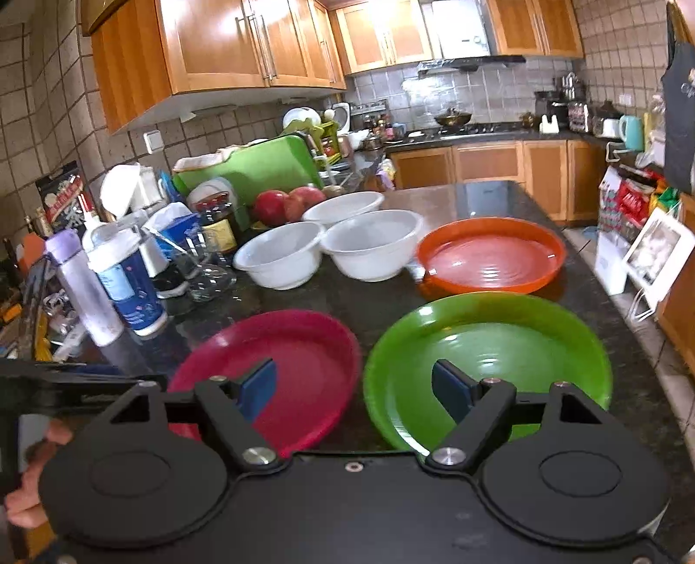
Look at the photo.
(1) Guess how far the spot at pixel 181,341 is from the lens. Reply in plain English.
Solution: The picture puts the spot at pixel 181,341 at a depth of 36.0 centimetres.
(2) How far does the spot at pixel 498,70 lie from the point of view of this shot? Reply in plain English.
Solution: The range from the camera to the spot at pixel 498,70 is 222.4 centimetres.
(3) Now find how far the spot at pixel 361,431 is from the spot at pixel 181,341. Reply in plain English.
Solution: The spot at pixel 181,341 and the spot at pixel 361,431 sit about 27.3 centimetres from each other.
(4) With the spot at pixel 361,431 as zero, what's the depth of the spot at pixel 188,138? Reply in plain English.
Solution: The front-to-back separation from the spot at pixel 361,431 back to the spot at pixel 188,138 is 91.3 centimetres.
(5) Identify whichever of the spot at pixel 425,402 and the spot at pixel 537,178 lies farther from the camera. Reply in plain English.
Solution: Of the spot at pixel 425,402 and the spot at pixel 537,178, the more remote from the camera is the spot at pixel 537,178.
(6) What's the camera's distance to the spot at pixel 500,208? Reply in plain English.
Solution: The spot at pixel 500,208 has a depth from the camera of 51.5 centimetres.
